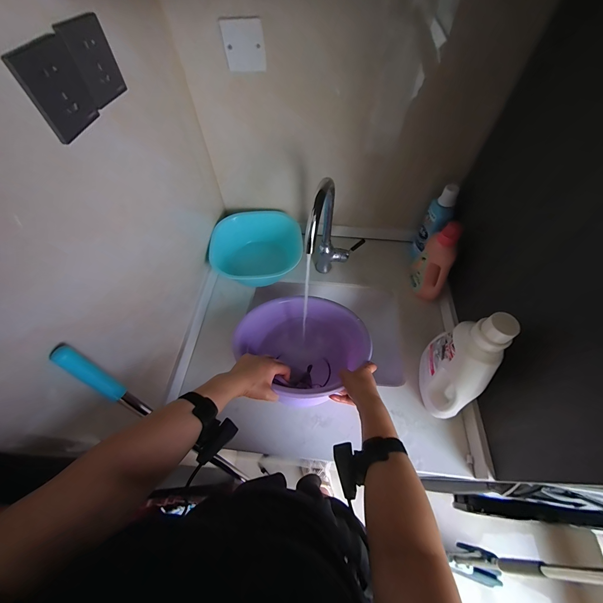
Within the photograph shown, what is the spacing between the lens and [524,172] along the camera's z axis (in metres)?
0.54

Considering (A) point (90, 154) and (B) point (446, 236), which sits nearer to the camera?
(A) point (90, 154)

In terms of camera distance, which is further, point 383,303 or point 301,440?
point 383,303

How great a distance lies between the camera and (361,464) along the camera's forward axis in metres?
0.41

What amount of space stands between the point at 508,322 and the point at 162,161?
2.369 ft

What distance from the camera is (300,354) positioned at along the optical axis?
0.75 m

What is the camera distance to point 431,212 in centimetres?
78.9

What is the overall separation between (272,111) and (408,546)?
2.744 feet

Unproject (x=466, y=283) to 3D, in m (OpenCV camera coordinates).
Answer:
(0.406, -0.045, 0.680)

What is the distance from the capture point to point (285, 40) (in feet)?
1.83

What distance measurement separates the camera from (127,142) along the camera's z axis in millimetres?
453

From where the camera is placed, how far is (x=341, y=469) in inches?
16.71

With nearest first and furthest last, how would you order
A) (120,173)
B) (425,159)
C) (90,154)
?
(90,154) → (120,173) → (425,159)

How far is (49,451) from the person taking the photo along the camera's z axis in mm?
335

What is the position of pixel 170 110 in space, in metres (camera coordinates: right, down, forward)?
(-0.271, -0.395, 0.572)

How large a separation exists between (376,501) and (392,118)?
2.794ft

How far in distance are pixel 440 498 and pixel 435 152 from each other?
1.48 meters

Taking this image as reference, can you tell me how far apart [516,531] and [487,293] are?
4.604 feet

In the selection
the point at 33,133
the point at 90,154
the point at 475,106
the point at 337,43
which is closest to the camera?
the point at 33,133

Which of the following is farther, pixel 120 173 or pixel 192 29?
pixel 192 29

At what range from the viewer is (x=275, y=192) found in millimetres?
845

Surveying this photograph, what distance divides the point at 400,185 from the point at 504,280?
1.428ft

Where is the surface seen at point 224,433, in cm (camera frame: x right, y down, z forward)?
(-12.6, 21.5, 45.0)
